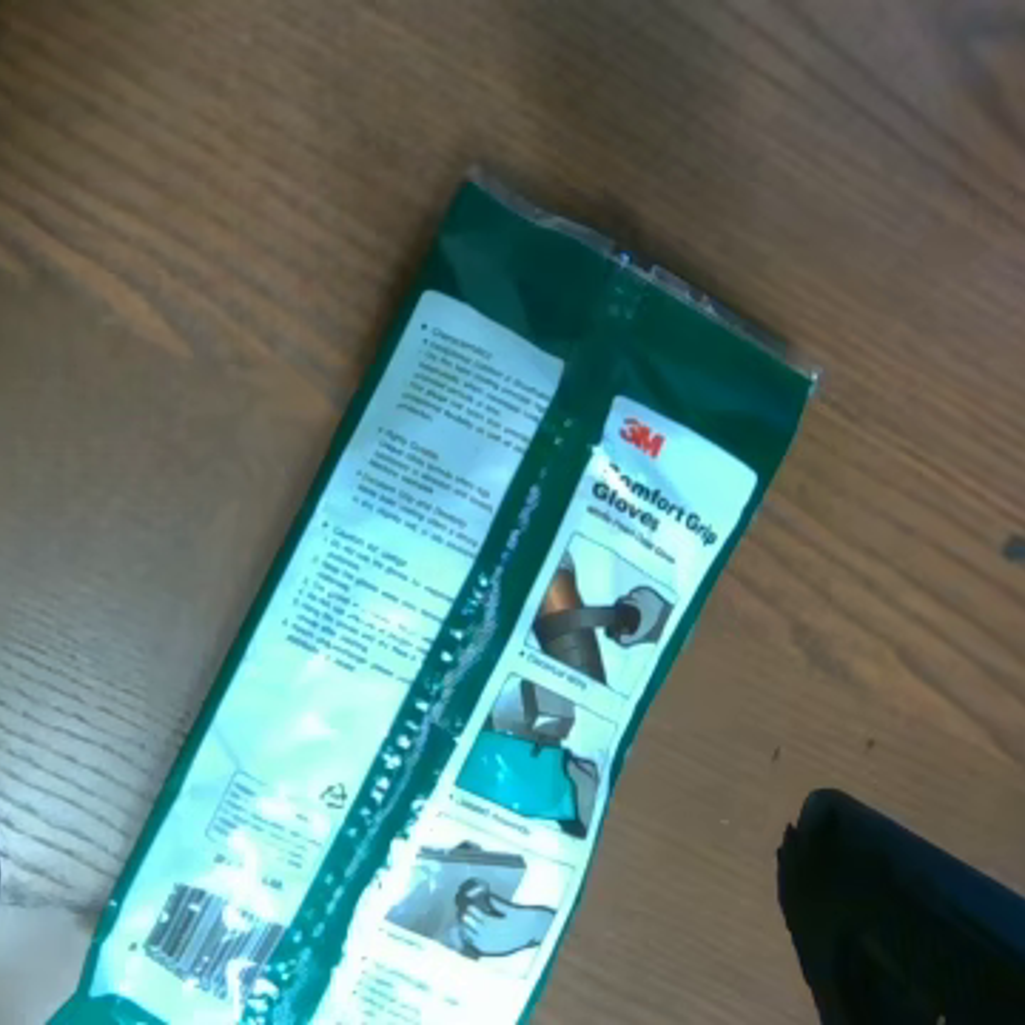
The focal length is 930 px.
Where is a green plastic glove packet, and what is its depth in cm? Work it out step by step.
Pixel: (348, 892)
Edge pixels: (259, 596), (618, 768)
Apparent span = sqrt((618 - 259)^2 + (768 - 596)^2) = 398 px
Real span: about 12.8 cm
Distance = focal length * real span / apparent span = 930 * 12.8 / 398 = 29.9 cm
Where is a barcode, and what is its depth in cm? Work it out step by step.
Pixel: (214, 941)
Edge pixels: (161, 917), (260, 967)
Apparent span = sqrt((260 - 161)^2 + (967 - 917)^2) = 111 px
Real span: about 3.4 cm
Distance = focal length * real span / apparent span = 930 * 3.4 / 111 = 28.5 cm
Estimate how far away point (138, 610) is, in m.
0.316
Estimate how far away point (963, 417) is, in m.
0.355
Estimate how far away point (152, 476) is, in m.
0.317
